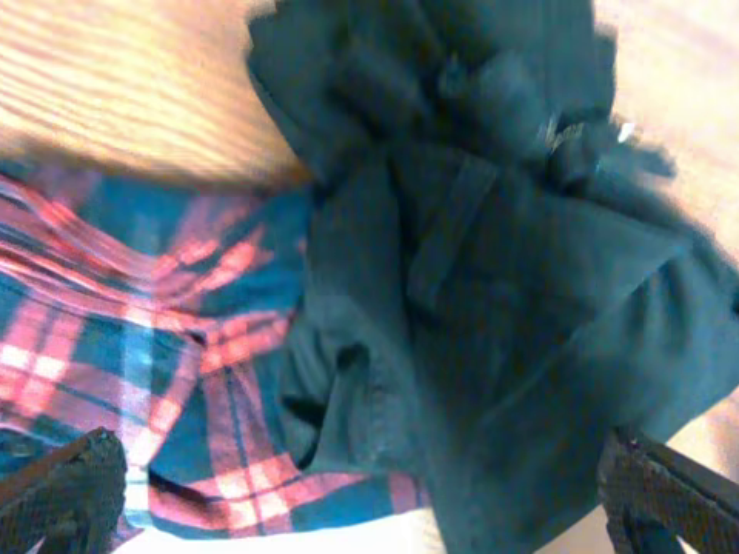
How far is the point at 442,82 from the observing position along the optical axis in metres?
0.229

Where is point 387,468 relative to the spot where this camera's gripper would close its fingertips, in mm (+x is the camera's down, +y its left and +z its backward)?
(56, -13, -140)

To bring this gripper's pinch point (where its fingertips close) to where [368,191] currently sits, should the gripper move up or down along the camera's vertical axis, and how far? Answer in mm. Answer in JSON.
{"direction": "up", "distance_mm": 71}

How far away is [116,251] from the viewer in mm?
225

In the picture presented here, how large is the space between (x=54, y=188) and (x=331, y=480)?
190 mm

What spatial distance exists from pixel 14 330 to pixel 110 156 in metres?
0.115

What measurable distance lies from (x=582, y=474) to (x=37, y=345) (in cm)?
24.7

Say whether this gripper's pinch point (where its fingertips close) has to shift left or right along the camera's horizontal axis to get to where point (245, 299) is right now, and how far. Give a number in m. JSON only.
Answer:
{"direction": "left", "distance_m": 0.054}

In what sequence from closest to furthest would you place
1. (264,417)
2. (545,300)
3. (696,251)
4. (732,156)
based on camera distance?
(545,300) < (264,417) < (696,251) < (732,156)

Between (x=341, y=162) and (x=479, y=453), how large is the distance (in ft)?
0.457

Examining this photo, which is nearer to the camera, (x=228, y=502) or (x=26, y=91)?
(x=228, y=502)

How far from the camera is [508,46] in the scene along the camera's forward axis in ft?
0.822

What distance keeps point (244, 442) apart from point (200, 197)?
0.385ft

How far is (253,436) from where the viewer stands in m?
0.223

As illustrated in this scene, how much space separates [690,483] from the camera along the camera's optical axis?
71 mm

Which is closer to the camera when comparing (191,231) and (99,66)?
(191,231)

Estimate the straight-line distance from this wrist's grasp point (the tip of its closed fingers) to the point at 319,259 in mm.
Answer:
124

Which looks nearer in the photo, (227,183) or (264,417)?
(264,417)

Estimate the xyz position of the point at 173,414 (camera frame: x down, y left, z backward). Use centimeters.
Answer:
(6.2, 8.8, -22.1)

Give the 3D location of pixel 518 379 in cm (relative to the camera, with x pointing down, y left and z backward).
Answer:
(4.0, -5.7, -19.5)

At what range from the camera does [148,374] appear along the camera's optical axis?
0.724 feet

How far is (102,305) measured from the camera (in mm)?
218

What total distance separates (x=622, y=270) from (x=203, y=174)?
219mm

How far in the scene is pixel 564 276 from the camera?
0.203 metres

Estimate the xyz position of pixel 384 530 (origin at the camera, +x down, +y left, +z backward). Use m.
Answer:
(0.138, -0.008, -0.271)

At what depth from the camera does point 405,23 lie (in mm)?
244

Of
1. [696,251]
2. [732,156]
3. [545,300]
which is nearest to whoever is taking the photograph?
[545,300]
